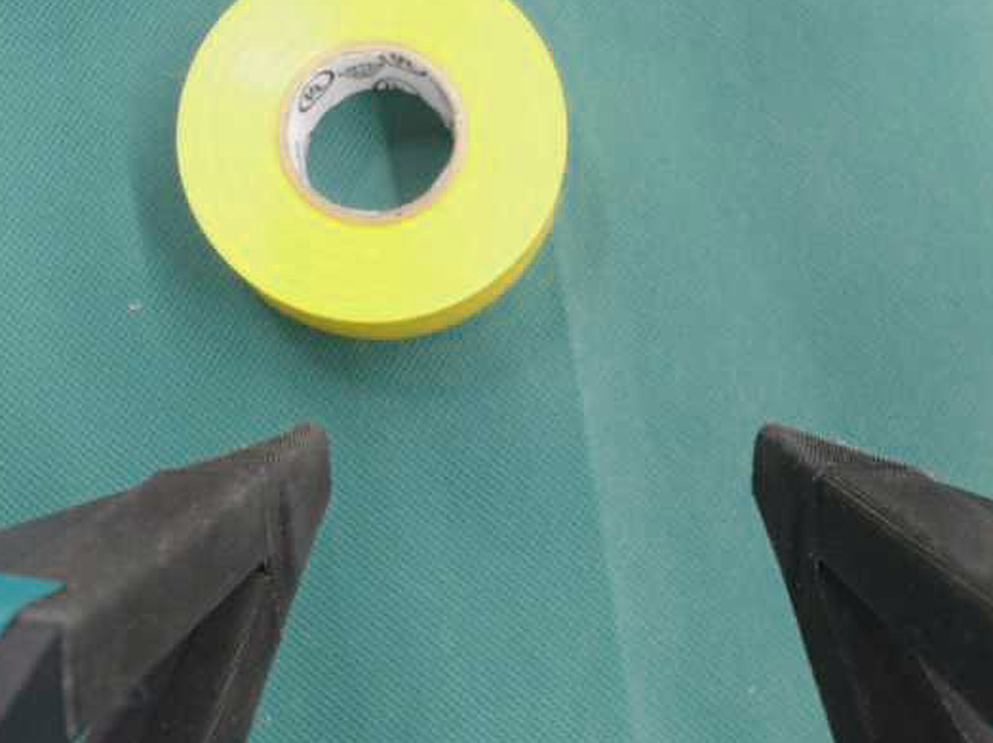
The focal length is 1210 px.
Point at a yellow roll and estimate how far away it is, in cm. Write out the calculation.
Position in the image: (322, 31)
Opposite edges: (177, 149), (565, 149)
Span in pixels = 565 - 177 = 388 px
Real span ≈ 7.4 cm
Depth = focal length * real span / span in pixels = 1210 * 7.4 / 388 = 23.1 cm
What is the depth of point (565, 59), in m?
0.252
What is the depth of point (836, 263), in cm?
24.6
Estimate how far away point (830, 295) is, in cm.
24.5
